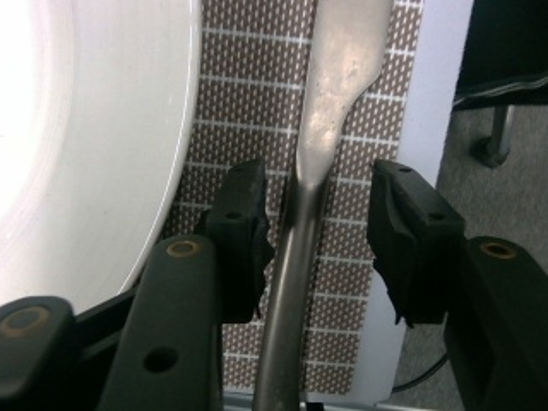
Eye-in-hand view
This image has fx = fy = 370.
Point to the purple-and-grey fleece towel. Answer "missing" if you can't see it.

missing

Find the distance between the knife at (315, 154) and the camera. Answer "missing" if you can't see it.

0.109 m.

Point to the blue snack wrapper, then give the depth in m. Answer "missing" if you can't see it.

missing

